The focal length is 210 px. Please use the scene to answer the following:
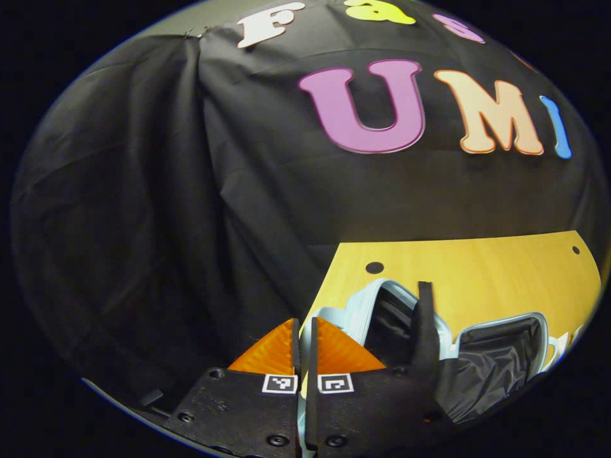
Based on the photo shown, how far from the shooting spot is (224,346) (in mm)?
623

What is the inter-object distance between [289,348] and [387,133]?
0.543 meters

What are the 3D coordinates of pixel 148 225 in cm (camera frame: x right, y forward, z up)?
(-43.2, 43.9, 1.3)

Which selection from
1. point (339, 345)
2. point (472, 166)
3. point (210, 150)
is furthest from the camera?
point (210, 150)

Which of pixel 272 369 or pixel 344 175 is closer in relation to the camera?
pixel 272 369

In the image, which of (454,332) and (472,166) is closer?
(454,332)

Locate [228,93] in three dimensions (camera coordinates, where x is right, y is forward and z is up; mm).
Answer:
(-256, 494, 507)

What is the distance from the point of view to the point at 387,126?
1.415 ft

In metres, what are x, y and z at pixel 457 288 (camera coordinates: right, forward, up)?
(0.373, 0.376, -0.164)

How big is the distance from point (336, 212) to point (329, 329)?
560 mm

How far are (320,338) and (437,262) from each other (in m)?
0.521

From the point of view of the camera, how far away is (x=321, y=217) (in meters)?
0.686

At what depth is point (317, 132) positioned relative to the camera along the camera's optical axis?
0.509m

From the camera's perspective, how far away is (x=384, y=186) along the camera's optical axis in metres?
0.537

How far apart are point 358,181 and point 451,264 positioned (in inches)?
15.03

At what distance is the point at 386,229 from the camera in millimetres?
621

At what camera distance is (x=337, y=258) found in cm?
62.3

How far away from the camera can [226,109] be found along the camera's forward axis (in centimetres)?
53.7

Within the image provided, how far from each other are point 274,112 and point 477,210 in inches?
27.35

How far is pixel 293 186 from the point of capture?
64.6 cm

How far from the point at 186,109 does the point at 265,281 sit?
0.815 meters

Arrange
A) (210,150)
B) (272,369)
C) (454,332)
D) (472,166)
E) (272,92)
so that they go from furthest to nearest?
(210,150), (272,92), (472,166), (454,332), (272,369)

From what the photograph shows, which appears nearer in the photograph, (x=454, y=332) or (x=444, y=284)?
(x=454, y=332)
